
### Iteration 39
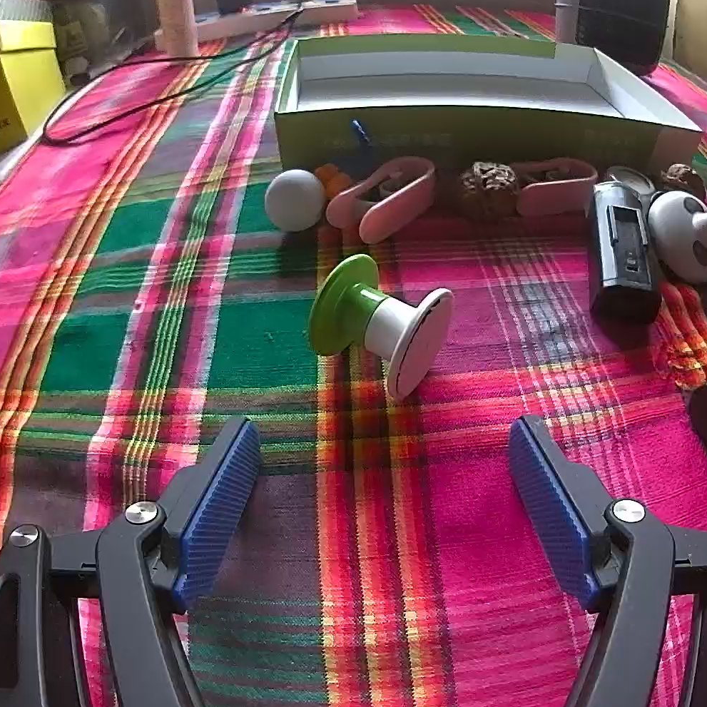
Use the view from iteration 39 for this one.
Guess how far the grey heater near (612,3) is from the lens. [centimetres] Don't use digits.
thirty centimetres


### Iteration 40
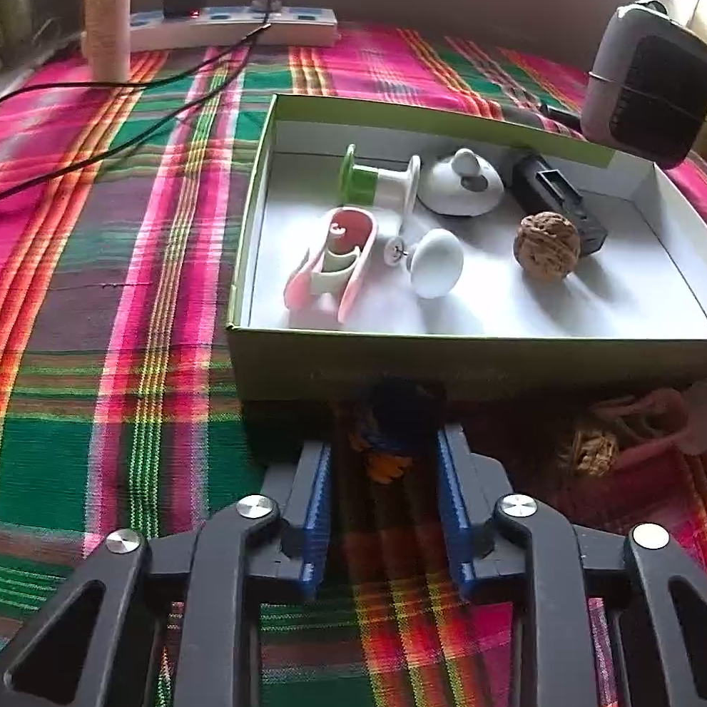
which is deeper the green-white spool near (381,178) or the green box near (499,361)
the green-white spool

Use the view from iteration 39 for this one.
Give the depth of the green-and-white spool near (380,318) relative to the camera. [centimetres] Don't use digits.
twelve centimetres

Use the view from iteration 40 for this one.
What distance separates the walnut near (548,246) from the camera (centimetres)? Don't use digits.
seventeen centimetres

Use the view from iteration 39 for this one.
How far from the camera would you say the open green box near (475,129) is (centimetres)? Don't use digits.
nineteen centimetres

